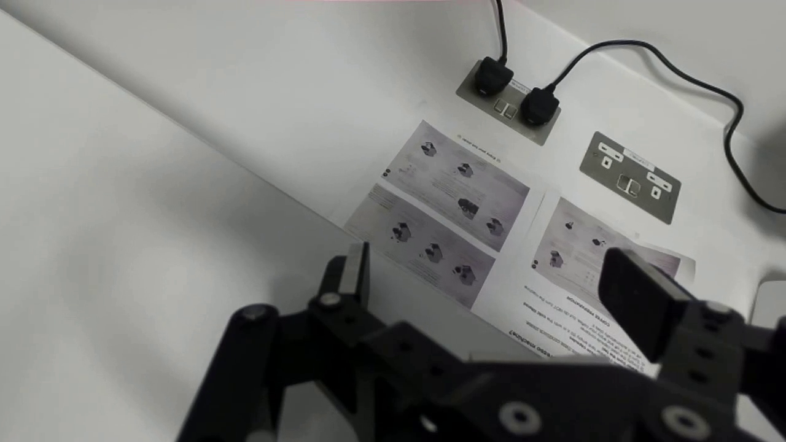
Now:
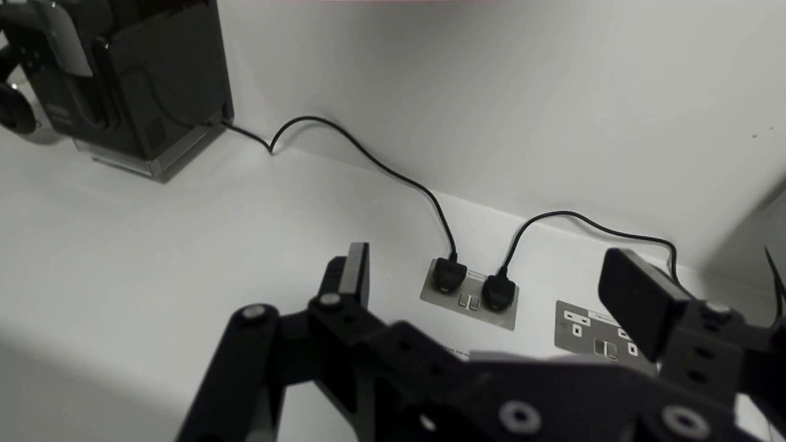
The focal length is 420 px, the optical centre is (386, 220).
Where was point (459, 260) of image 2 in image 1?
[507, 65]
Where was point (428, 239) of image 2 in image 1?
[478, 38]
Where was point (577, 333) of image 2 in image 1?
[606, 164]
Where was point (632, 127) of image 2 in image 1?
out of view
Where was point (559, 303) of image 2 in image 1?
[597, 134]
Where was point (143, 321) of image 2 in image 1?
[169, 42]
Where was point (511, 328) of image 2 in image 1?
[540, 143]
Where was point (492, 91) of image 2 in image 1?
out of view
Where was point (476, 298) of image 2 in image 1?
[513, 107]
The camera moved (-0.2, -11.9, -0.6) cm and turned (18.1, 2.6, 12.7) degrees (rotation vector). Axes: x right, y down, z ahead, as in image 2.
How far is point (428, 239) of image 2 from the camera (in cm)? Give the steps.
Match in image 1: (478, 38)
Lens distortion: small
Without the rotation = (478, 38) rotated by (-18.1, -2.6, -12.7) degrees = (427, 169)
Parallax in y = 169 - 239 = -70 px
Pixels from centre = 169 - 220 = -51 px
Depth = (focal length · move down - pixels from centre · move ahead) / parallax = (420 · (-11.9) - (-51) · (-0.6)) / (-70) = (-4998 - 30.6) / (-70) = -5028.6 / (-70) = 71.8 cm
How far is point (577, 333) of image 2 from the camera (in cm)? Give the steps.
Match in image 1: (606, 164)
Lens distortion: small
Without the rotation = (606, 164) rotated by (-18.1, -2.6, -12.7) degrees = (578, 253)
Parallax in y = 253 - 333 = -80 px
Pixels from centre = 253 - 220 = 33 px
Depth = (focal length · move down - pixels from centre · move ahead) / parallax = (420 · (-11.9) - 33 · (-0.6)) / (-80) = (-4998 - (-19.8)) / (-80) = -4978.2 / (-80) = 62.2 cm
